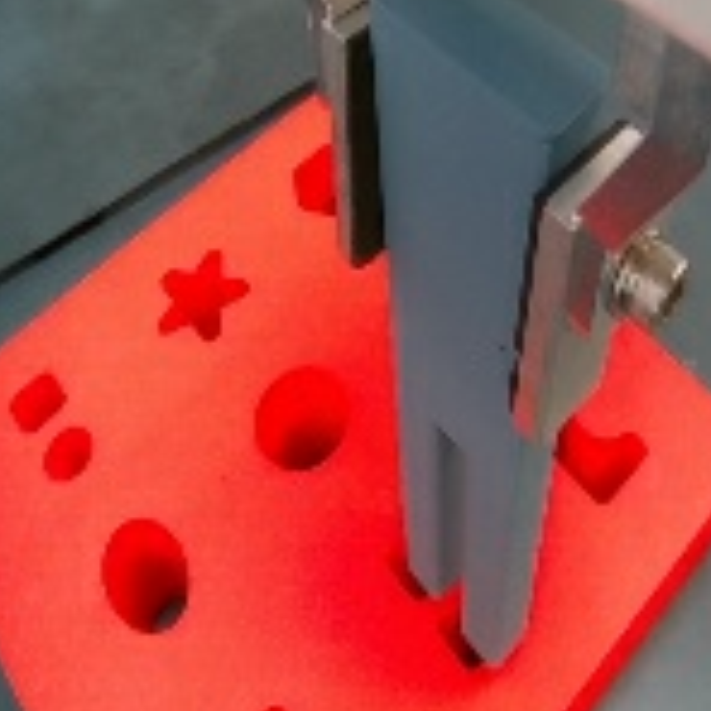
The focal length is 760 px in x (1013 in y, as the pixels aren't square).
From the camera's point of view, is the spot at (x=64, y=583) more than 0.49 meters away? no
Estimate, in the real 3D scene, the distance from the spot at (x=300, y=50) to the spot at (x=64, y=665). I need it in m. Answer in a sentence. My estimate is 0.289 meters.
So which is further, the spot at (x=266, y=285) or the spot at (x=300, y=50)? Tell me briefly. the spot at (x=300, y=50)
